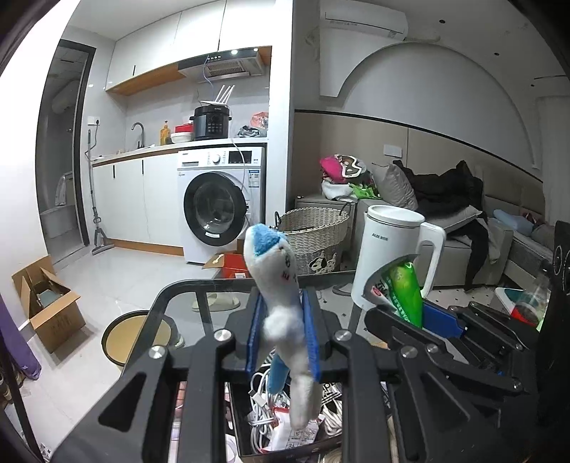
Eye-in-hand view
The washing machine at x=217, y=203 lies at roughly 1416 millimetres from the camera.
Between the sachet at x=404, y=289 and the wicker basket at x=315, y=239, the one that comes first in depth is the sachet.
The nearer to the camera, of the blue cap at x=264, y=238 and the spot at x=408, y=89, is the blue cap at x=264, y=238.
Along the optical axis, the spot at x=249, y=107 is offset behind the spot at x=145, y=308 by 660 millimetres.
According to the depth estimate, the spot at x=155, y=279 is 1319 millimetres from the camera.
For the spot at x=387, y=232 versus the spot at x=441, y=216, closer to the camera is the spot at x=387, y=232.
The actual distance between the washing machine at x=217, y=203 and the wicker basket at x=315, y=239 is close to 704 millimetres.
